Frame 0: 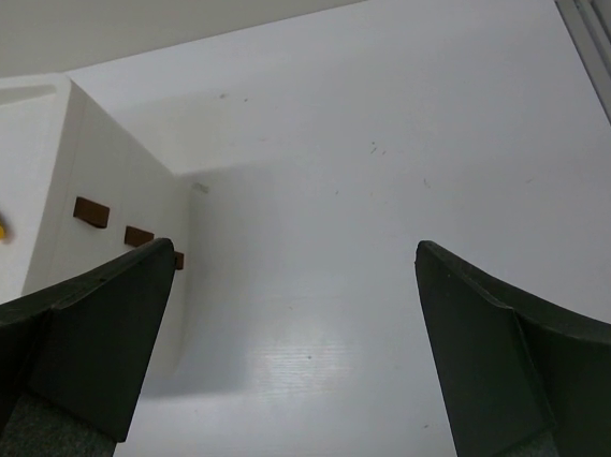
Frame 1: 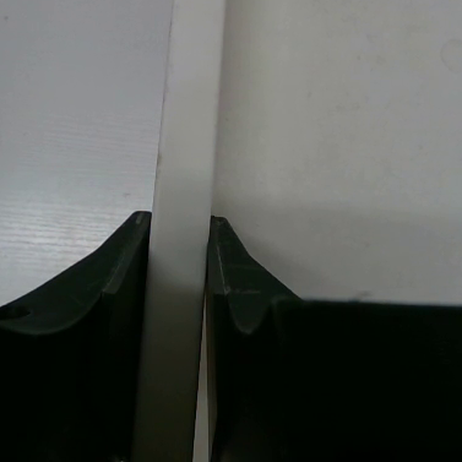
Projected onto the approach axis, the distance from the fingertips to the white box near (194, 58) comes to 2.6cm.
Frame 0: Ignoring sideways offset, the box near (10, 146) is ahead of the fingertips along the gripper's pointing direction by 21.0cm.
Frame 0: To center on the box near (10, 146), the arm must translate left.
